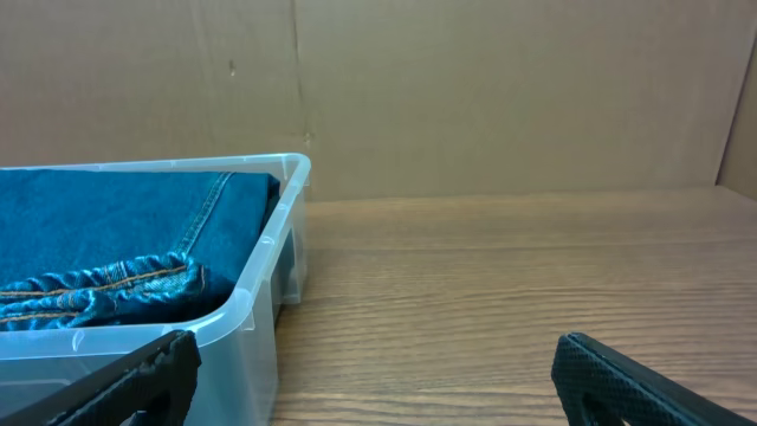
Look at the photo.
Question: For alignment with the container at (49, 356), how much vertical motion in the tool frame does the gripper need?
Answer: down: 0.064 metres

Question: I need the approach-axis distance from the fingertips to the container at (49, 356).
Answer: 0.060 metres

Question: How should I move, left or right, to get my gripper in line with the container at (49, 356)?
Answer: left

